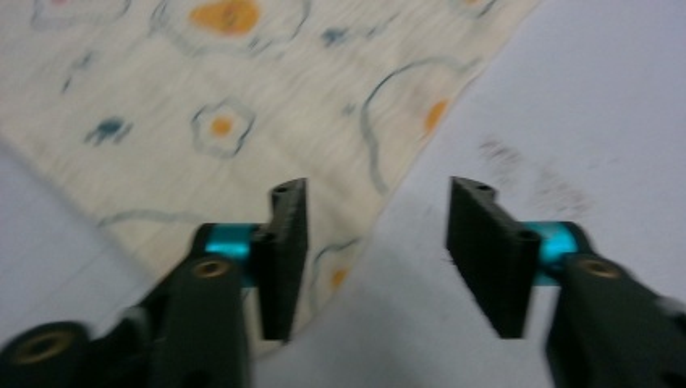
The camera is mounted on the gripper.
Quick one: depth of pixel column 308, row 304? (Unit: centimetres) 11.8 centimetres.
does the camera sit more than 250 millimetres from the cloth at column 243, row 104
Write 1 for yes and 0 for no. 0
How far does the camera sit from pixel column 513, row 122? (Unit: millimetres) 162 millimetres.
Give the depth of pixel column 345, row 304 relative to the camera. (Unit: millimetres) 119 millimetres.
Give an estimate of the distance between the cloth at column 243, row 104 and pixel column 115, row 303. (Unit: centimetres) 9.5 centimetres.
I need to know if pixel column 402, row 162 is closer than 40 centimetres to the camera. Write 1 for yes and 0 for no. 1
